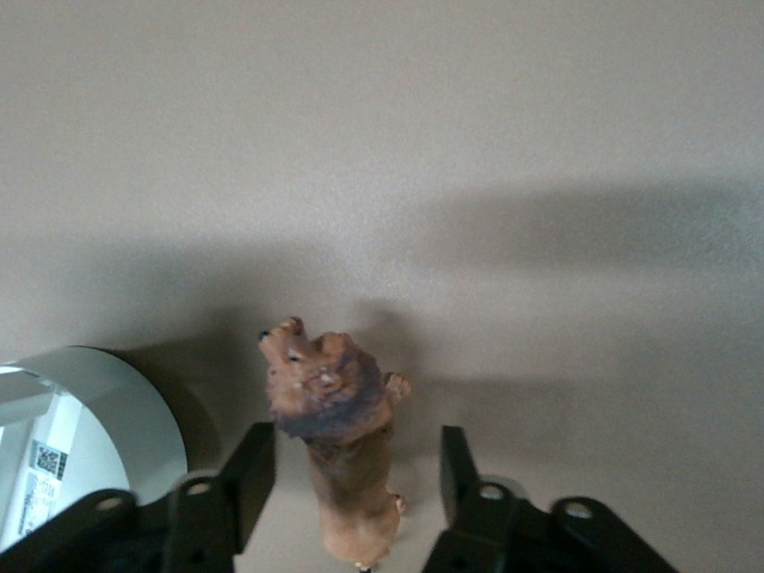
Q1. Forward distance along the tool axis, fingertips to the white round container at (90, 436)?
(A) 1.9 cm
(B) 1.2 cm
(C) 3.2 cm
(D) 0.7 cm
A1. (C)

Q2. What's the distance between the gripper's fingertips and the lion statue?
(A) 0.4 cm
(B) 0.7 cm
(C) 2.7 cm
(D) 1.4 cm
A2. (C)

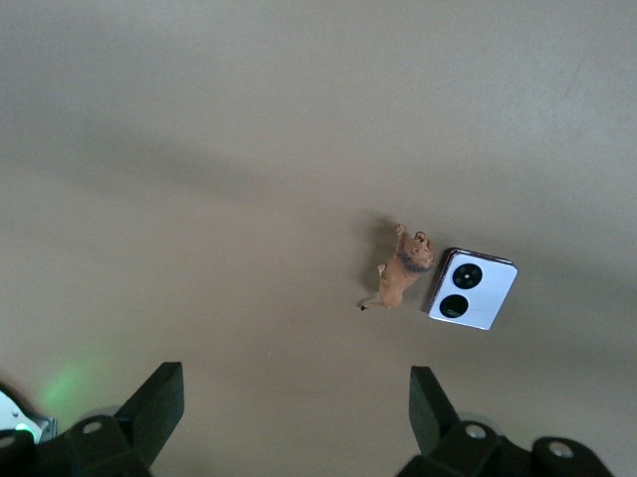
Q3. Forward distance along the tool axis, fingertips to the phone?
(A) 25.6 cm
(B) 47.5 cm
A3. (A)

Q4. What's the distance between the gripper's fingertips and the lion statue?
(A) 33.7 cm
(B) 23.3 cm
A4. (B)

